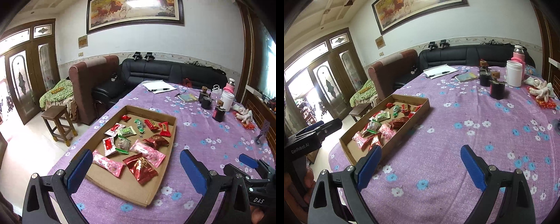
**Roughly how much farther back than the point at (509, 143) is the point at (369, 141), in millimeters? Roughly is fine.**
~104 millimetres

**Which one is more in the foreground, the tray @ (404, 131) or the point at (347, 73)?**
the tray @ (404, 131)

**The point at (446, 42) is it farther from camera than the point at (466, 191)?**
yes

**Of the two, the point at (430, 175) and the point at (376, 42), which one is farther back?**
the point at (376, 42)

**How far are the tray @ (404, 131) and the point at (430, 175) from each other, in millimeters? Roughly is fine.**
~137 millimetres

**What is the distance between the point at (376, 42) and the point at (466, 191), measured point to point, in millimeters? Roughly is fine.**
~2967 millimetres

